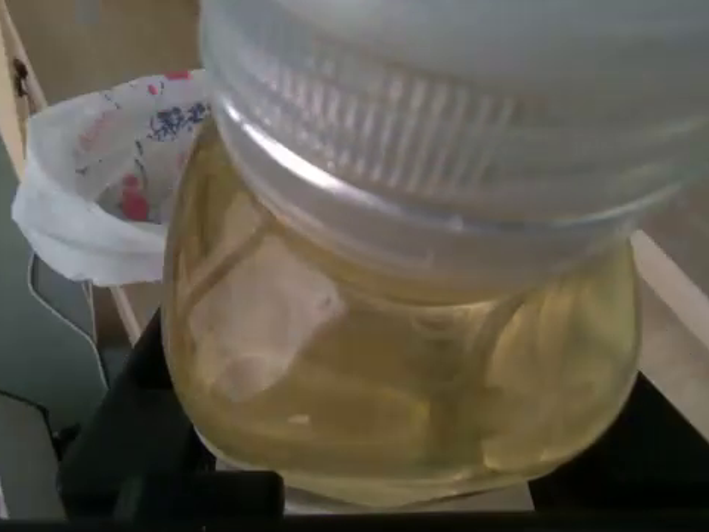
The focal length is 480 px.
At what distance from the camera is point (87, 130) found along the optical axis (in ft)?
1.436

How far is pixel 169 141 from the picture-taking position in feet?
1.721

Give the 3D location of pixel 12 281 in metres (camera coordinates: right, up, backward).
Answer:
(-0.857, -0.039, -1.122)

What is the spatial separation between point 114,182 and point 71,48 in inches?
12.36

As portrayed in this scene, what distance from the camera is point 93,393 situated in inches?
41.32

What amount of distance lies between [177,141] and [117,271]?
6.59 inches

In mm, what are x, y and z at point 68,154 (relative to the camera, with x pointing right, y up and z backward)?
(-274, 107, -433)

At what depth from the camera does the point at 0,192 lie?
1.249 metres

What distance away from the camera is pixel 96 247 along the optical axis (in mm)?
449

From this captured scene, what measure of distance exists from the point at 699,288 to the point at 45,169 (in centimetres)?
53.9

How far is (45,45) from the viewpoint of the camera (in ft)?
2.120

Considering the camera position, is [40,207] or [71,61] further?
[71,61]

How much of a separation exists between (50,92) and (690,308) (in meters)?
0.738

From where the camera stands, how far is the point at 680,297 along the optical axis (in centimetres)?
37.7

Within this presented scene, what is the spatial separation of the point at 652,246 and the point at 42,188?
1.694 feet

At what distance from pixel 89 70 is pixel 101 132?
0.928 ft

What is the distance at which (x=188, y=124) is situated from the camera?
525mm

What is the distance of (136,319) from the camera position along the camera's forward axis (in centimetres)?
47.3

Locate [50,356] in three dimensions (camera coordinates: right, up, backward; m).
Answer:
(-0.711, -0.214, -1.059)
